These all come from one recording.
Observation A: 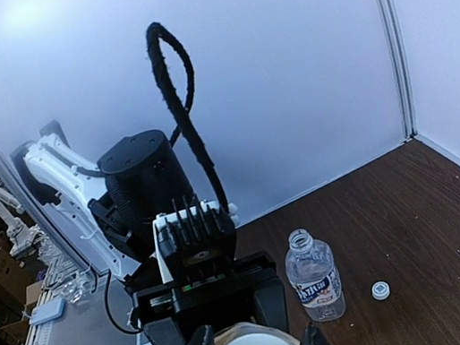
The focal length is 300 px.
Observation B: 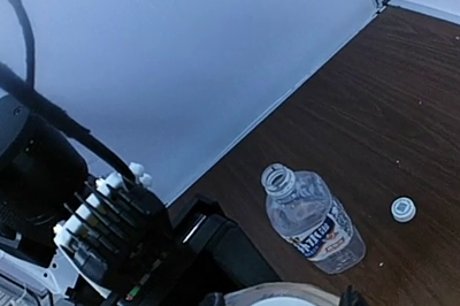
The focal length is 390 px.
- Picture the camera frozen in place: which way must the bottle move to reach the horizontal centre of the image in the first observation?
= left
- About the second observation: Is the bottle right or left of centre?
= right
